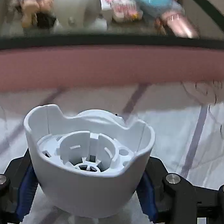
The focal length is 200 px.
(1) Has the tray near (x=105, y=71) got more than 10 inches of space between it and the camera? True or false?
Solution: false
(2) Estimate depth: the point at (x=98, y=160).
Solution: 3.7 inches
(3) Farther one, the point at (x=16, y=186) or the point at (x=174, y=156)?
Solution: the point at (x=174, y=156)
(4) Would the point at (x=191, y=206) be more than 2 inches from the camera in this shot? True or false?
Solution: true
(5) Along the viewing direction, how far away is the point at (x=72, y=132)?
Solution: 3.8 inches
